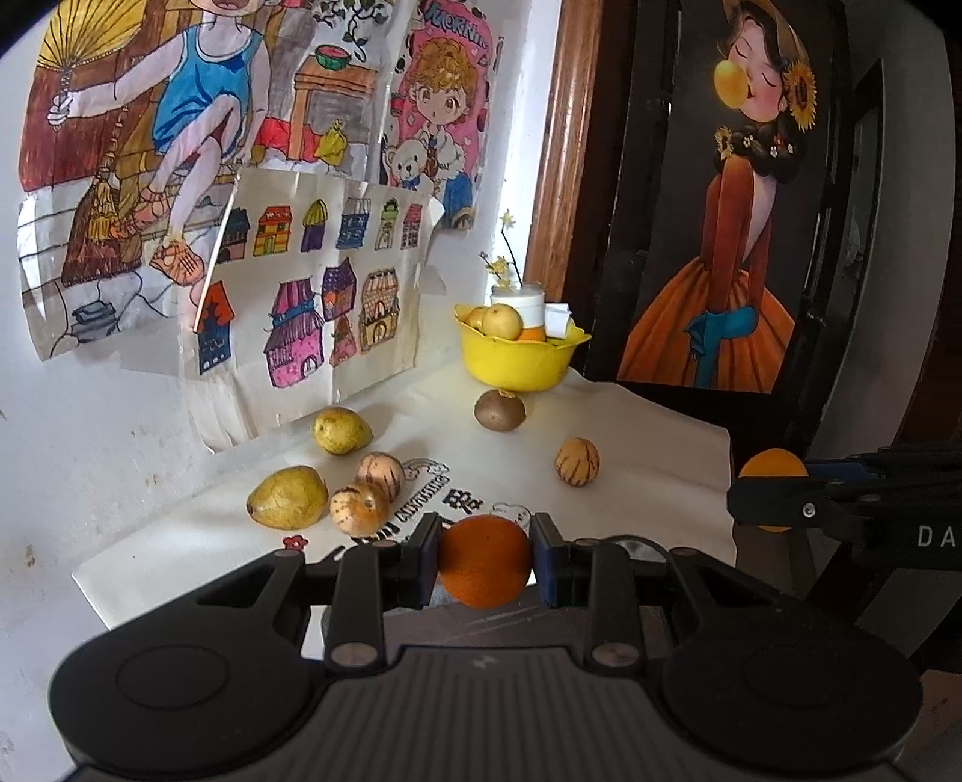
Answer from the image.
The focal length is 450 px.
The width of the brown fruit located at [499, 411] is 7 centimetres.
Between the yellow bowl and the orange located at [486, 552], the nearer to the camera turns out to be the orange.
